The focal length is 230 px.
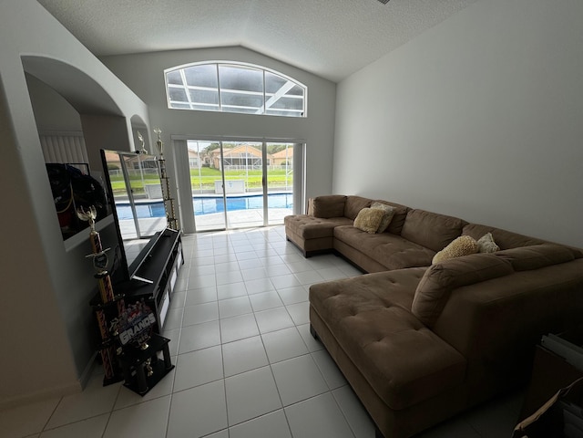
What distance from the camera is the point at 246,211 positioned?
6.62m

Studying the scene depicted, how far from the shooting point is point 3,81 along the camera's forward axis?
1.12 meters

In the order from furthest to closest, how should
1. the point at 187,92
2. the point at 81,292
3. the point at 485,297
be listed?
1. the point at 187,92
2. the point at 81,292
3. the point at 485,297

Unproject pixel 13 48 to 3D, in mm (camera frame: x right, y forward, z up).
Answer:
(-1438, 1209, 878)

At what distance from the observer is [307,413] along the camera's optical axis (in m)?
1.37

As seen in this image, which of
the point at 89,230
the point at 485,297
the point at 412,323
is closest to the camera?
the point at 485,297

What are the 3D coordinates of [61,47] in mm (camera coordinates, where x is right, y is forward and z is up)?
(-1626, 1654, 1208)

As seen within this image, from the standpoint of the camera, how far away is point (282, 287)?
2.75 m

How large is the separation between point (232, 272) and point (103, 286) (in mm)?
1684

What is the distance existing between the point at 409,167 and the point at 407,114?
2.48ft

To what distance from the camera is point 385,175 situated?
389 cm

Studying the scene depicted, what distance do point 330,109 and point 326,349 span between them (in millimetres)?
4848

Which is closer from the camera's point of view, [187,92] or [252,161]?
[187,92]

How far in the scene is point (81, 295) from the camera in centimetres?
166

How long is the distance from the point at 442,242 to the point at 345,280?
1455mm

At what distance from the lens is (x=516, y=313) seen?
1.19 m

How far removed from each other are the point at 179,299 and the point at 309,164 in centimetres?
381

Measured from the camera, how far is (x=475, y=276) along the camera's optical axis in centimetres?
126

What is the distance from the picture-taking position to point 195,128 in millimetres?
4391

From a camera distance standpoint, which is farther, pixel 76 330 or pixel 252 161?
pixel 252 161

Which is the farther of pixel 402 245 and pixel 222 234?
pixel 222 234

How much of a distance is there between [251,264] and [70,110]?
11.8 ft

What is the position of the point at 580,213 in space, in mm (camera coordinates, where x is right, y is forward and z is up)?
(2290, 1853, 47)
